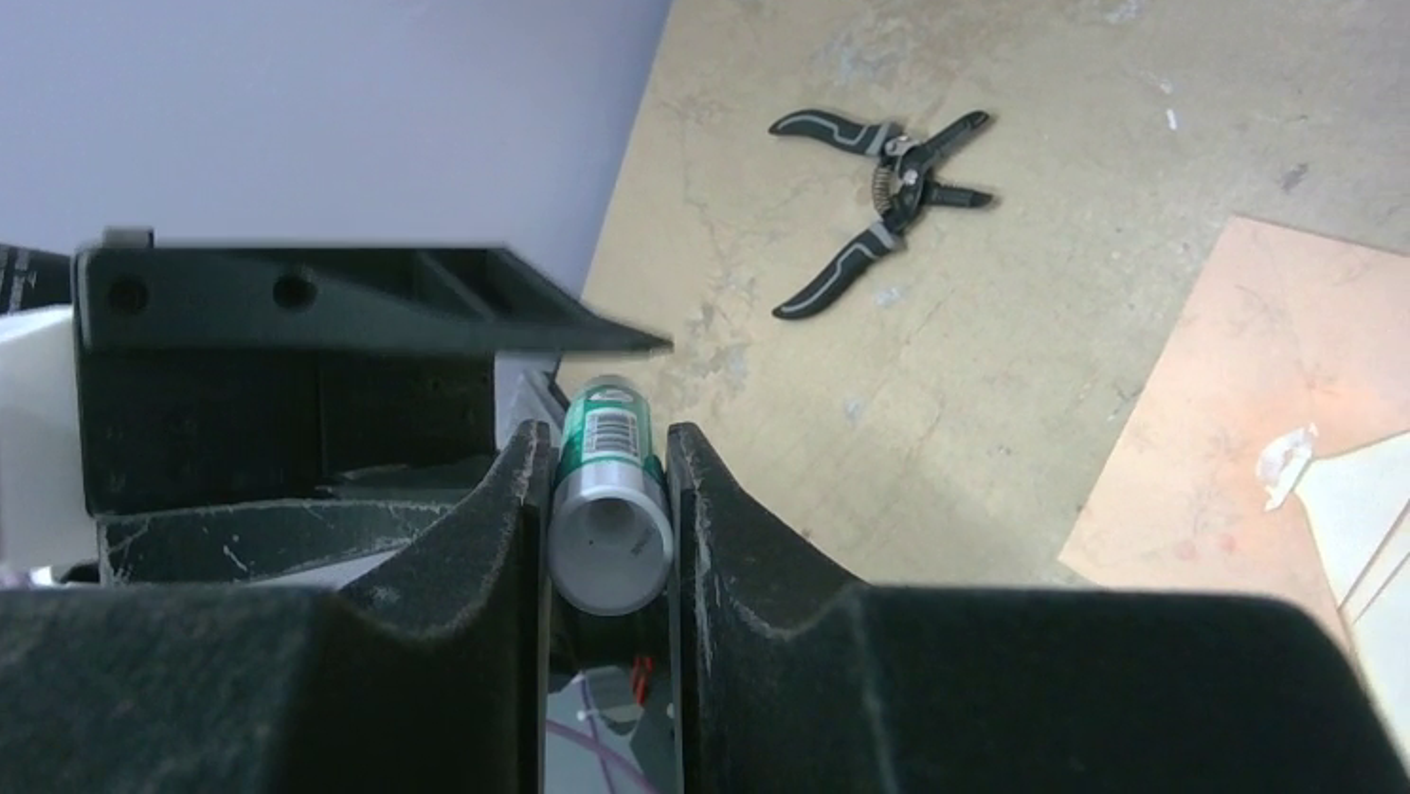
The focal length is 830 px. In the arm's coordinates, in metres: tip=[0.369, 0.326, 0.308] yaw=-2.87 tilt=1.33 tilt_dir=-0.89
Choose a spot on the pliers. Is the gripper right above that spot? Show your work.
Pliers: at (904, 158)
Going straight down, the gripper lands at: (1294, 537)
Error right in the picture ≈ -0.131 m
Error up in the picture ≈ 0.209 m
Picture right, in the arm's axes = (cos(yaw), sin(yaw)) = (cos(-2.87), sin(-2.87)) = (-0.963, -0.268)
Picture up, in the arm's axes = (-sin(yaw), cos(yaw)) = (0.268, -0.963)
Move = error right · picture right + error up · picture up = -0.131 · (-0.963, -0.268) + 0.209 · (0.268, -0.963) = (0.182, -0.166) m
Goal = tip + move = (0.369, 0.326) + (0.182, -0.166) = (0.551, 0.160) m
Length of the move = √(0.182² + (-0.166)²) = 0.246 m
Lined up (within 0.02 m)? 0.246 ≥ 0.02, so no
